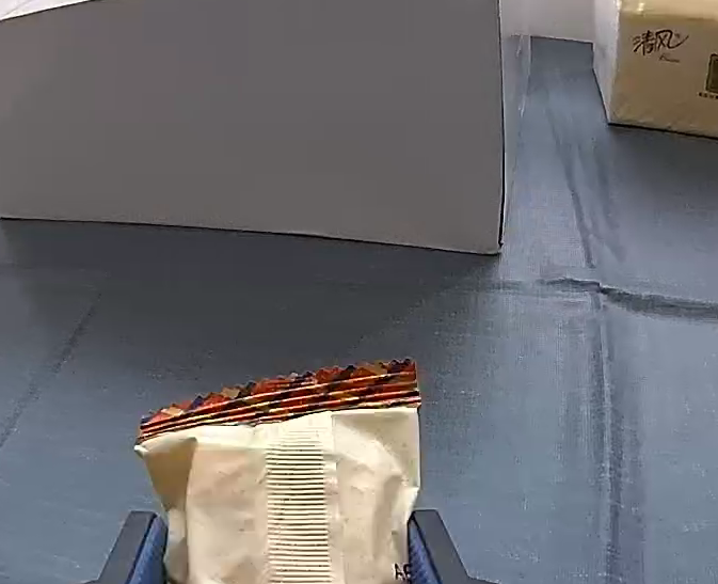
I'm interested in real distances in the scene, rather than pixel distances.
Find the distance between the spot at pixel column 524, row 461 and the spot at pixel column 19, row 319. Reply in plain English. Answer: A string stretched from the spot at pixel column 524, row 461 to the spot at pixel column 19, row 319 would measure 22.5 centimetres.
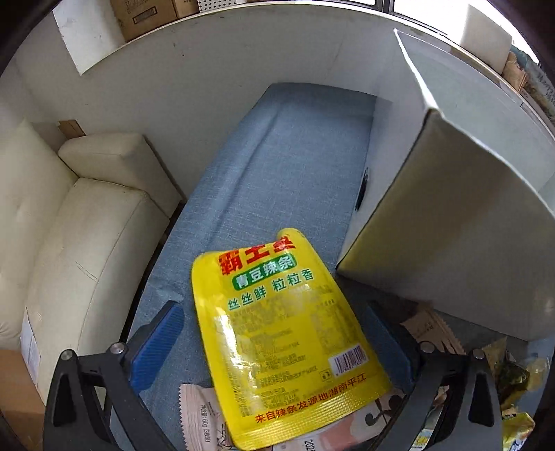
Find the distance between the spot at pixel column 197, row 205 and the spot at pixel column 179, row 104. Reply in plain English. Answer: A string stretched from the spot at pixel column 197, row 205 to the spot at pixel column 179, row 104 would measure 32.4 centimetres.
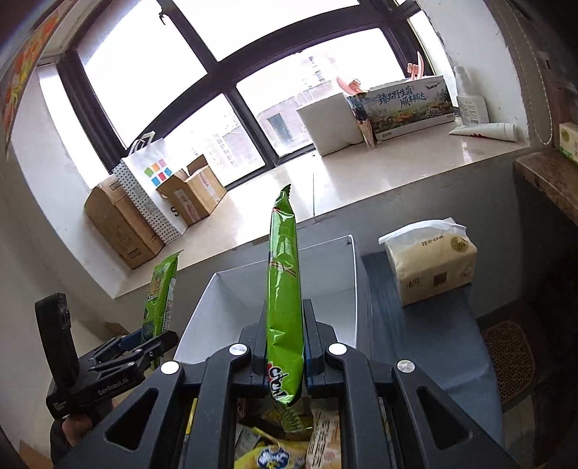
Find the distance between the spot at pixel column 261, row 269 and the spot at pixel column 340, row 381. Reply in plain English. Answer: A string stretched from the spot at pixel column 261, row 269 to the spot at pixel column 340, row 381 would measure 34.8 centimetres.
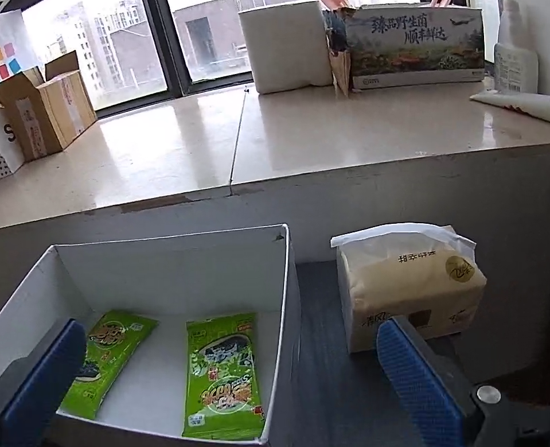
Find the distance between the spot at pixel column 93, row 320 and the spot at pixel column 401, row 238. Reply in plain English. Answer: A string stretched from the spot at pixel column 93, row 320 to the spot at pixel column 401, row 238 would measure 38.4 centimetres.
